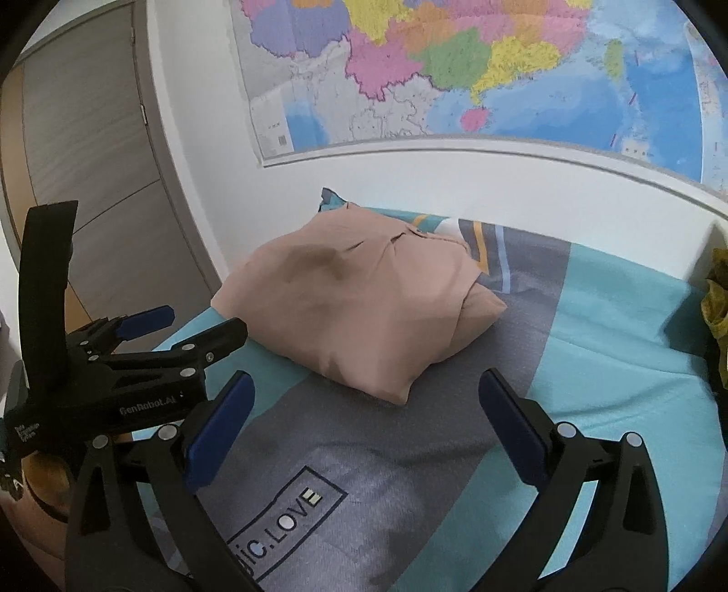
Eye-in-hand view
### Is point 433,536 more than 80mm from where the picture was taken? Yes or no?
yes

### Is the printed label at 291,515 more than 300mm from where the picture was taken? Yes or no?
no

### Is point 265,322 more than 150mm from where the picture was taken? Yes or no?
yes

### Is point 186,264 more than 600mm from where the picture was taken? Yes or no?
yes

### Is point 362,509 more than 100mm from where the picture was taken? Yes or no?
yes

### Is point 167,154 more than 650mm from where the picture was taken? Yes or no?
yes

